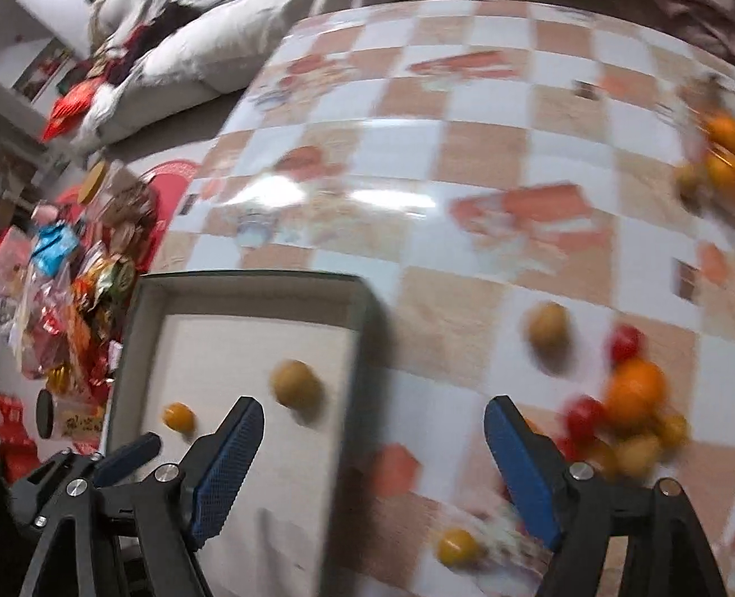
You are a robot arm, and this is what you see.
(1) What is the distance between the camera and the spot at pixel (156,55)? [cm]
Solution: 101.3 cm.
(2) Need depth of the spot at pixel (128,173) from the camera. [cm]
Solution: 62.5 cm.
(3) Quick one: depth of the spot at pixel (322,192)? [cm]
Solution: 25.5 cm.
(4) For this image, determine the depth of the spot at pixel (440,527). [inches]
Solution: 6.1 in.
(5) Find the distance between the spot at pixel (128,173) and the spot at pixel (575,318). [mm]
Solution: 868 mm.
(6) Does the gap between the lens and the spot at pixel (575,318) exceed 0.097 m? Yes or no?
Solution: Yes.
